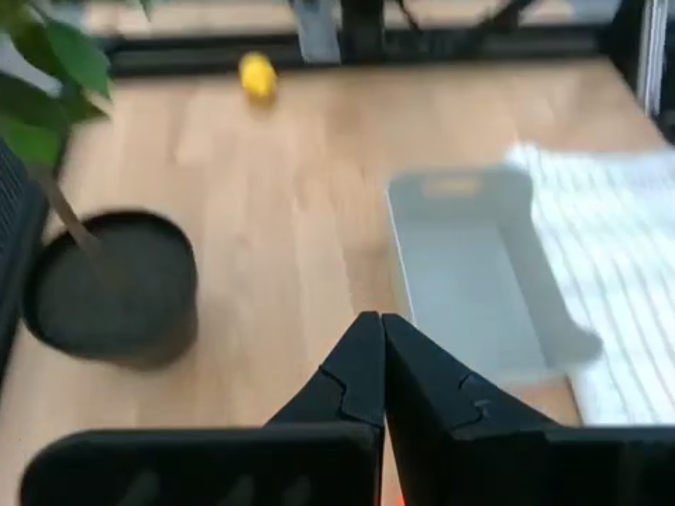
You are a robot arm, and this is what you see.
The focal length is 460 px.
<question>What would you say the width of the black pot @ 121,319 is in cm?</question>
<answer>Probably around 12.2 centimetres.</answer>
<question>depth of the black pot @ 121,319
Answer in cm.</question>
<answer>31.8 centimetres or so.</answer>
